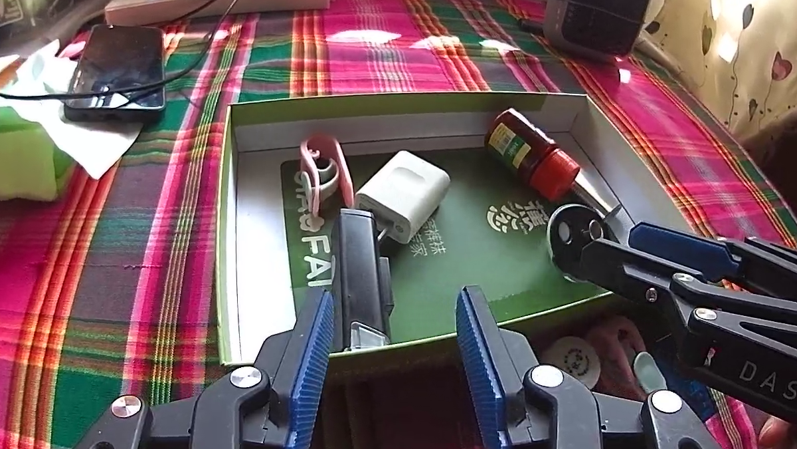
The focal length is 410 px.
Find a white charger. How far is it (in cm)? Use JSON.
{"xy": [404, 195], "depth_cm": 19.7}
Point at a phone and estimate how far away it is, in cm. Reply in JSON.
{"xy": [119, 73], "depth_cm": 24.9}
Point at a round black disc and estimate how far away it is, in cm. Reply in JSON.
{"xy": [576, 236], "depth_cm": 19.3}
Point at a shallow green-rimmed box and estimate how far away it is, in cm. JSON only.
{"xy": [225, 219], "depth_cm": 16.6}
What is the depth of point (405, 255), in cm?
19.7
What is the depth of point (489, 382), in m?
0.080
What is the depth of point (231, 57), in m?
0.314
